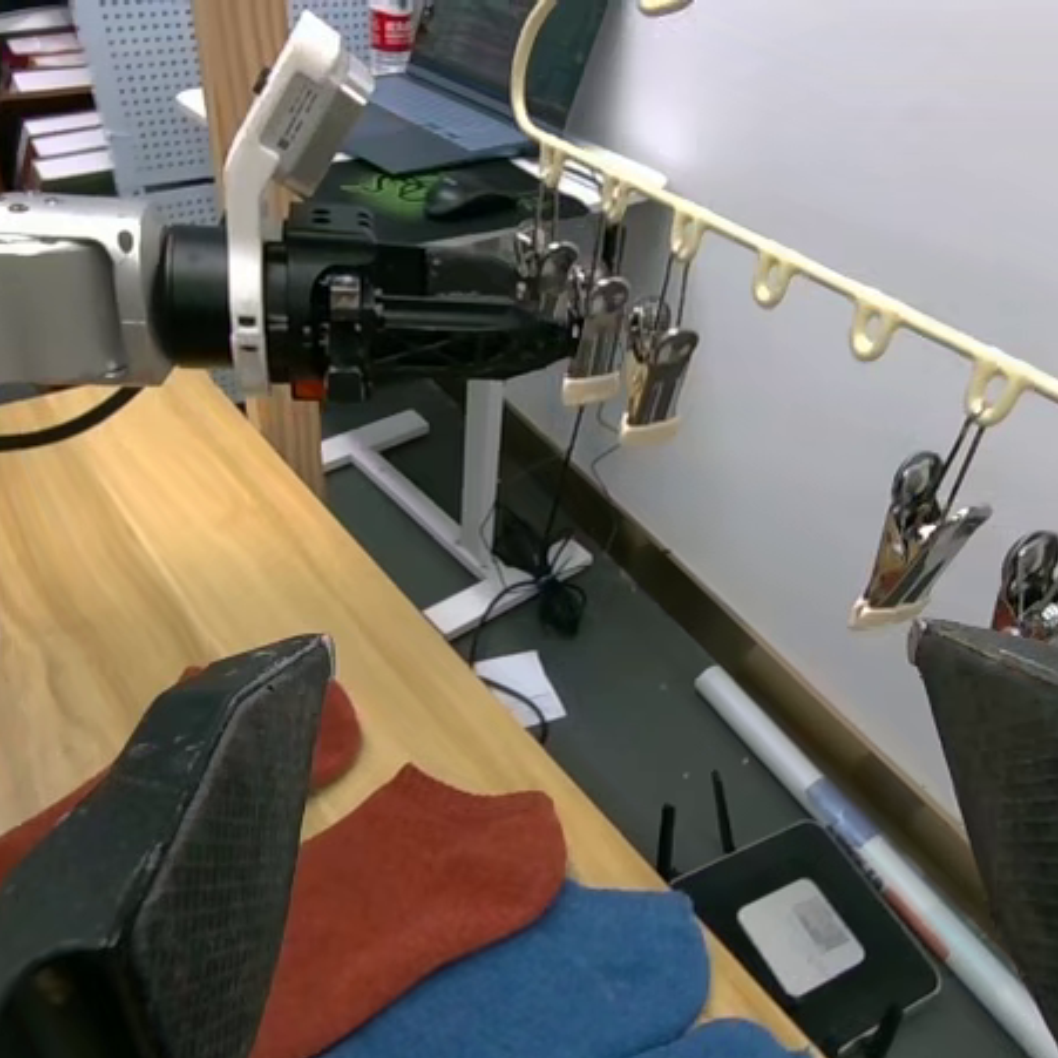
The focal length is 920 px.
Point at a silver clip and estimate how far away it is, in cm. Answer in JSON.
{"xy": [913, 521], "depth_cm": 23.3}
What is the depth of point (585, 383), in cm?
32.1
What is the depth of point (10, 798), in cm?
37.8
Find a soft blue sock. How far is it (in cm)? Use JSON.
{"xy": [507, 1031], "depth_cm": 32.4}
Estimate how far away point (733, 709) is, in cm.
125.9
